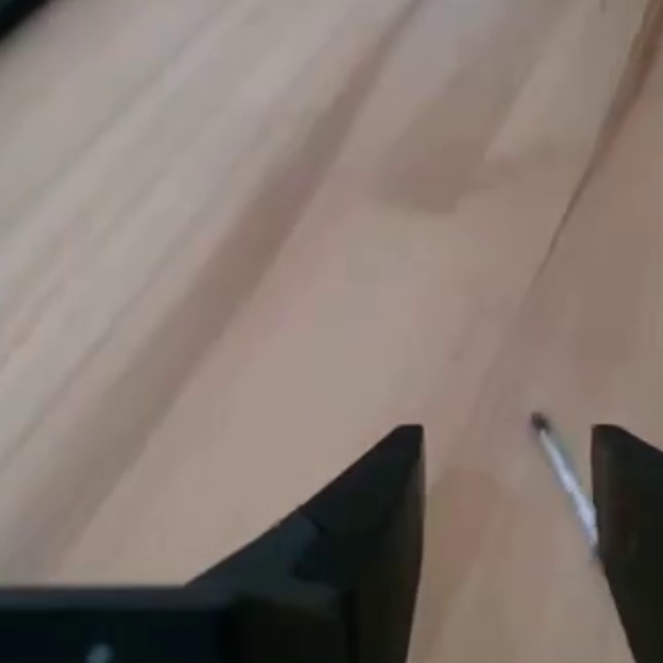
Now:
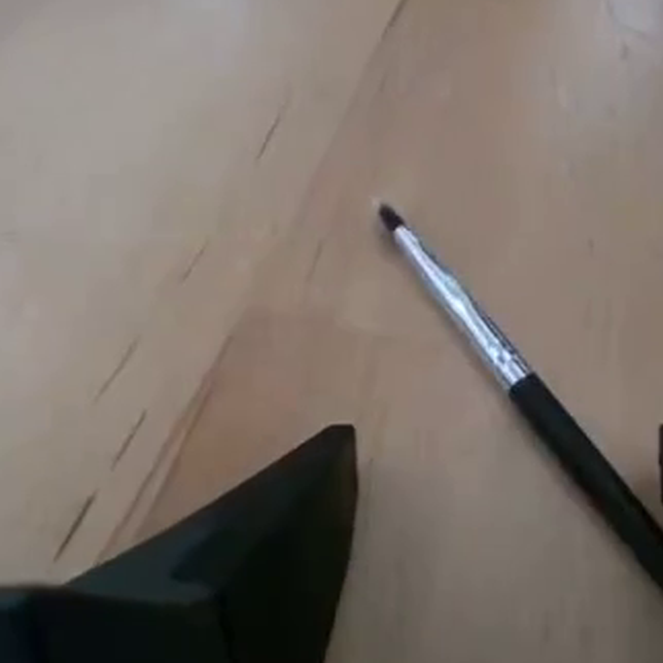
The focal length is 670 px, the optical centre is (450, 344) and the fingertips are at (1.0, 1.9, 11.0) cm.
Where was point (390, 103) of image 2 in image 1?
[542, 320]
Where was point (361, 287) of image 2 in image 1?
[514, 464]
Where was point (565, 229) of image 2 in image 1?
[644, 428]
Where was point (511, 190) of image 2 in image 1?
[613, 394]
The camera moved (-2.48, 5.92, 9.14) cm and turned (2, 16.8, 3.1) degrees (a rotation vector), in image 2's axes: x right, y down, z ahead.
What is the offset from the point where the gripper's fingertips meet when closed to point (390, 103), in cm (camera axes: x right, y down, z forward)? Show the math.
Same point in image 1: (542, 320)
Lens distortion: small
Corrected for the turn = (542, 320) rotated by (-2, -16.8, -3.1) degrees = (343, 344)
Disparity in y = 344 - 103 = 241 px
Pixels from centre = 344 - 344 = 0 px
Depth = (focal length × move down - pixels from centre × move ahead) / disparity = (670 × 5.92 - 0 × 9.14) / 241 = (3966.4 - 0) / 241 = 3966.4 / 241 = 16.5 cm
Right of the camera = (x - centre x) × depth / focal length = (390 - 450) × 16.5 / 670 = -1.5 cm
Down from the camera = (y - centre y) × depth / focal length = (103 - 344) × 16.5 / 670 = -5.9 cm
Offset = (right, down, depth) - fingertips = (-1.5, -5.9, 16.5) - (1.0, 1.9, 11.0) = (-2.5, -7.8, 5.5) cm
If I closed now, would that point be between the fingertips? no
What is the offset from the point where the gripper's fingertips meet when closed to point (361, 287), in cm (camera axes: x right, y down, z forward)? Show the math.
Same point in image 1: (514, 464)
Lens distortion: small
Corrected for the turn = (514, 464) rotated by (-2, -16.8, -3.1) degrees = (323, 492)
Disparity in y = 492 - 287 = 205 px
Pixels from centre = 492 - 344 = 148 px
Depth = (focal length × move down - pixels from centre × move ahead) / disparity = (670 × 5.92 - 148 × 9.14) / 205 = (3966.4 - 1352.72) / 205 = 2613.68 / 205 = 12.7 cm
Right of the camera = (x - centre x) × depth / focal length = (361 - 450) × 12.7 / 670 = -1.7 cm
Down from the camera = (y - centre y) × depth / focal length = (287 - 344) × 12.7 / 670 = -1.1 cm
Offset = (right, down, depth) - fingertips = (-1.7, -1.1, 12.7) - (1.0, 1.9, 11.0) = (-2.7, -3.0, 1.7) cm
If I closed now, would that point be between the fingertips? no
